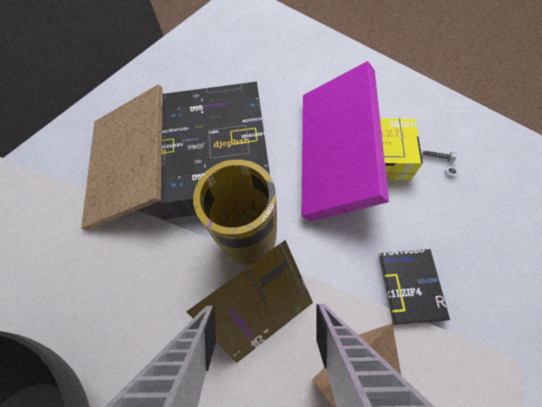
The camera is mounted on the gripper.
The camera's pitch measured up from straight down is 25°.
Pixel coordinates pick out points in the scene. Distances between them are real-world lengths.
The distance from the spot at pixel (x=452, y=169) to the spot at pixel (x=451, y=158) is 1.0 cm.
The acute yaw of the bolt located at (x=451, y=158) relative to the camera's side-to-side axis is 13°.
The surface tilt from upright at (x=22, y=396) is 90°.
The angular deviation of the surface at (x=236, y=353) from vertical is 26°.
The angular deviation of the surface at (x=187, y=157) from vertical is 90°.
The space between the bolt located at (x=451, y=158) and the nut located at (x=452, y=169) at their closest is 0.5 cm.
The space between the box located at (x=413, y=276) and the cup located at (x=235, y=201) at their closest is 8.5 cm.
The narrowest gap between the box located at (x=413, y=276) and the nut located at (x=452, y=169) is 7.7 cm.
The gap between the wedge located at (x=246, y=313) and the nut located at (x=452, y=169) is 16.8 cm.
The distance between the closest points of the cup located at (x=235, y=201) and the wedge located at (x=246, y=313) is 1.4 cm.
